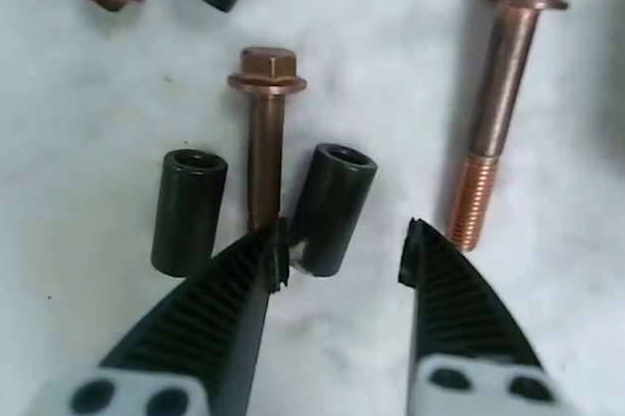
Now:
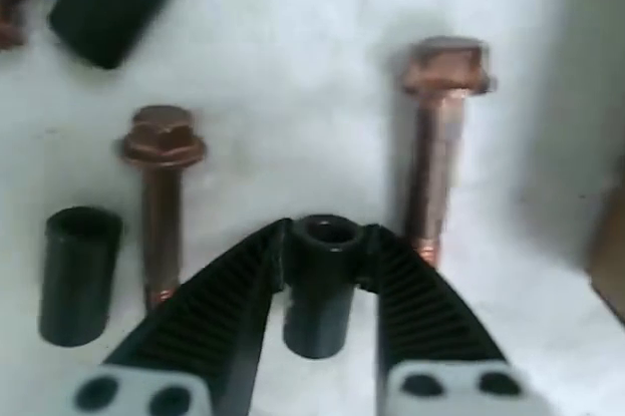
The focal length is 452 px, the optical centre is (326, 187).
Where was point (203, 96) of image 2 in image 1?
[299, 35]
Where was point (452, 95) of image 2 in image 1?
[529, 5]
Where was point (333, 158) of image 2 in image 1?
[414, 84]
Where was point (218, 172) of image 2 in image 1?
[311, 104]
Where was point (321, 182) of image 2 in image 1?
[403, 107]
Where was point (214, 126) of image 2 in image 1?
[308, 61]
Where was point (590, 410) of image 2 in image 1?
out of view
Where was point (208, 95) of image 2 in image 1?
[303, 34]
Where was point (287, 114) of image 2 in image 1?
[372, 46]
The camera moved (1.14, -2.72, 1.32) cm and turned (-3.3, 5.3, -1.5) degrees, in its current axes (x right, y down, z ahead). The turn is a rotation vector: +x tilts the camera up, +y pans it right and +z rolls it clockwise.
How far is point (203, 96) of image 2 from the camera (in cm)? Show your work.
In image 1: (299, 35)
Lens distortion: small
Corrected for the turn = (299, 35) rotated by (3.3, -5.3, 1.5) degrees = (260, 3)
Parallax in y = 3 - 96 = -93 px
Pixels from centre = 3 - 187 = -184 px
Depth = (focal length * move down - pixels from centre * move ahead) / parallax = (452 * (-2.72) - (-184) * 1.32) / (-93) = (-1229.44 - (-242.88)) / (-93) = -986.56 / (-93) = 10.6 cm
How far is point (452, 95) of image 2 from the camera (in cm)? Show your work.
In image 1: (529, 5)
Lens distortion: small
Corrected for the turn = (529, 5) rotated by (3.3, -5.3, 1.5) degrees = (490, -14)
Parallax in y = -14 - 95 = -109 px
Pixels from centre = -14 - 187 = -201 px
Depth = (focal length * move down - pixels from centre * move ahead) / parallax = (452 * (-2.72) - (-201) * 1.32) / (-109) = (-1229.44 - (-265.32)) / (-109) = -964.12 / (-109) = 8.8 cm
